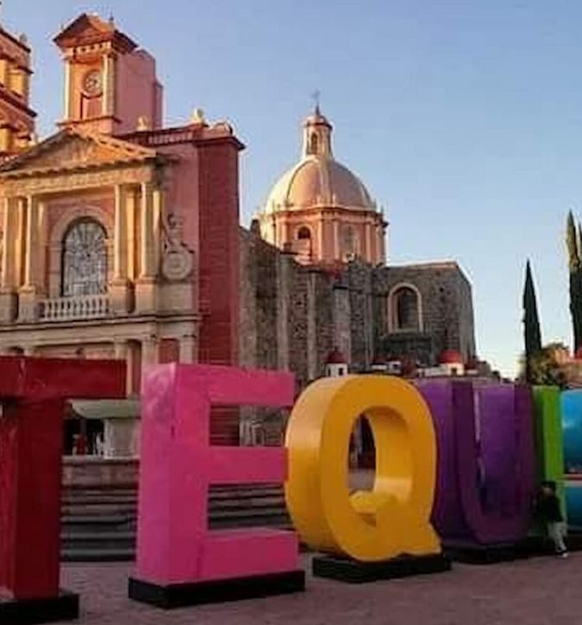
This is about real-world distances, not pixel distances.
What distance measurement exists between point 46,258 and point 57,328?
2.62 meters

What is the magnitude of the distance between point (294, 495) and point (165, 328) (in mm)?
18459

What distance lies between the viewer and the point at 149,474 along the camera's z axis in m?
8.26

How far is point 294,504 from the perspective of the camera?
9.21m

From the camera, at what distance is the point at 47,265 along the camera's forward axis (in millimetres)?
29421

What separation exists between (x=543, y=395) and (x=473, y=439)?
1441mm

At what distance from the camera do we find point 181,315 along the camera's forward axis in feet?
88.6

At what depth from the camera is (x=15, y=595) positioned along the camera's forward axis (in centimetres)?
703

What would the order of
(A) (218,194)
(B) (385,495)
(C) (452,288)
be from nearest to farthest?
(B) (385,495)
(A) (218,194)
(C) (452,288)

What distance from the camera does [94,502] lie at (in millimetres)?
12241

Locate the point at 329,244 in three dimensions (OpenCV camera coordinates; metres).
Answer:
(2.02, -3.54, 48.65)

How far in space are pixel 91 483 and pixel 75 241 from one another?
59.8ft

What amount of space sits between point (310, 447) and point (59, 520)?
2.56m

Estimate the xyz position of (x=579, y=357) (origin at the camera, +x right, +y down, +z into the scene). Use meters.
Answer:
(9.52, 1.49, 31.24)

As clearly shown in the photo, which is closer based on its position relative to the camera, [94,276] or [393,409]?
[393,409]

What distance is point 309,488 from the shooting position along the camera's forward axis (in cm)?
899

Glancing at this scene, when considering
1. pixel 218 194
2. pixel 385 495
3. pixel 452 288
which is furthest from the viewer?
pixel 452 288

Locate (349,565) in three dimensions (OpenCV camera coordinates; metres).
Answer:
(0.56, 2.43, 9.12)

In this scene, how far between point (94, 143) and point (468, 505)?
71.1ft

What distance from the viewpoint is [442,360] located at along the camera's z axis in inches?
1560

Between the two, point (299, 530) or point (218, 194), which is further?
point (218, 194)

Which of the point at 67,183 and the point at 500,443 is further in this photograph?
the point at 67,183

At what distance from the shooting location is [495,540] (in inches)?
420
